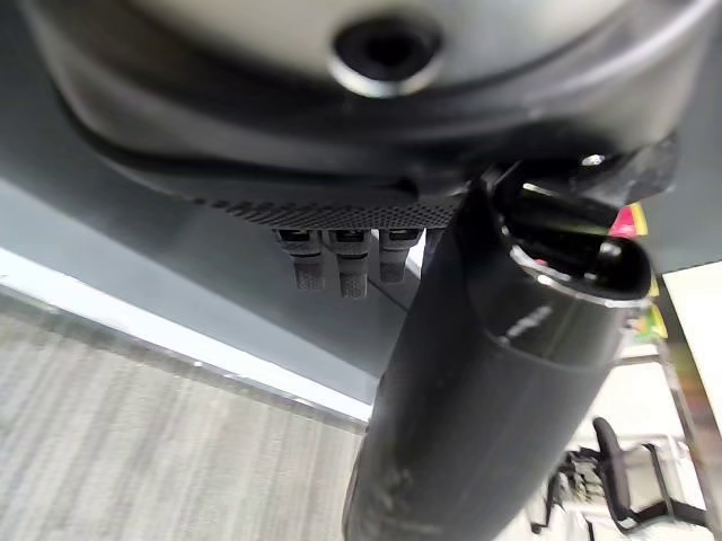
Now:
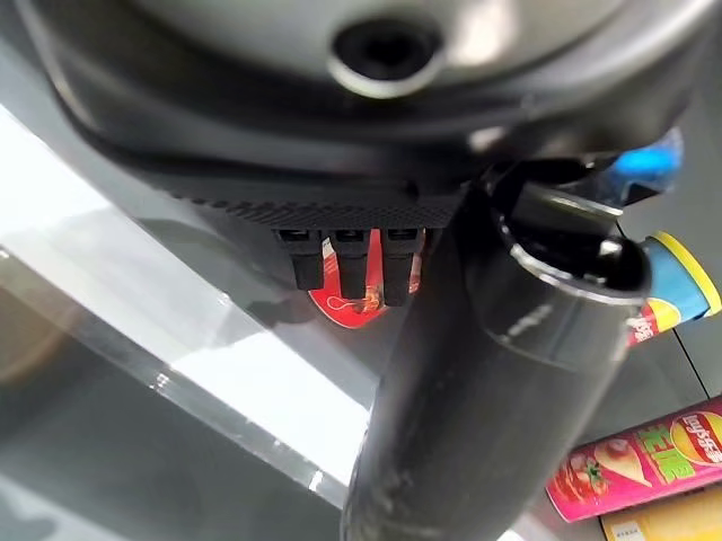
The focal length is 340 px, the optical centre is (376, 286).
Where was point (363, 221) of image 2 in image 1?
on the gripper
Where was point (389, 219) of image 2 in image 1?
on the gripper
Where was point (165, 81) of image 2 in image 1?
on the gripper
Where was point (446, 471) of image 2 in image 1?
on the gripper
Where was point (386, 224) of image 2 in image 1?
on the gripper
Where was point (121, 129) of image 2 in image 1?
on the gripper
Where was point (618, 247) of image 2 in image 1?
on the gripper
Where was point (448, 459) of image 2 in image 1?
on the gripper
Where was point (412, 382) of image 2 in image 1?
on the gripper
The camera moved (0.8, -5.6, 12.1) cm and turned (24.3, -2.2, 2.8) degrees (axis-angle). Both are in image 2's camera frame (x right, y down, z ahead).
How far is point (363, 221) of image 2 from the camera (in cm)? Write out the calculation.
Same point in image 1: it moves with the camera, so can't triangulate
Depth by eye ≈ 7.9 cm
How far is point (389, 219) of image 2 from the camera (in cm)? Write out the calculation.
Same point in image 1: it moves with the camera, so can't triangulate
Depth by eye ≈ 7.7 cm
